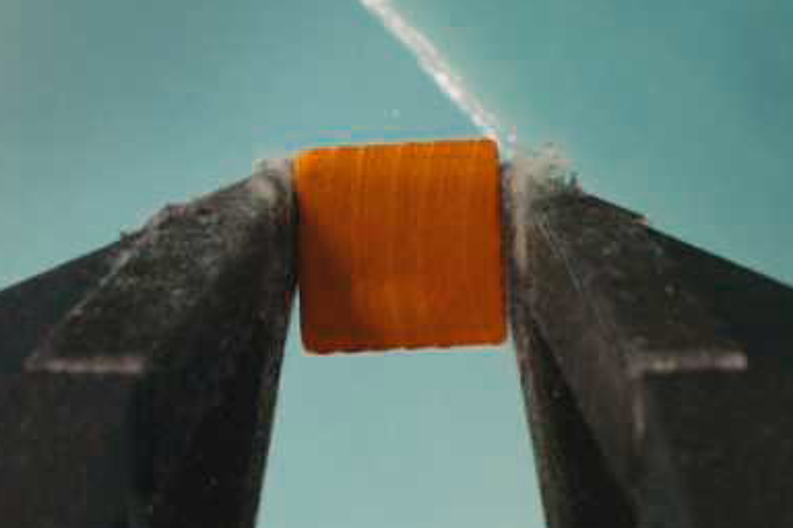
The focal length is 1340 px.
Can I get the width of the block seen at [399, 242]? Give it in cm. about 2.1 centimeters
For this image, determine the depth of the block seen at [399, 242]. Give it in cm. about 13.8 centimeters
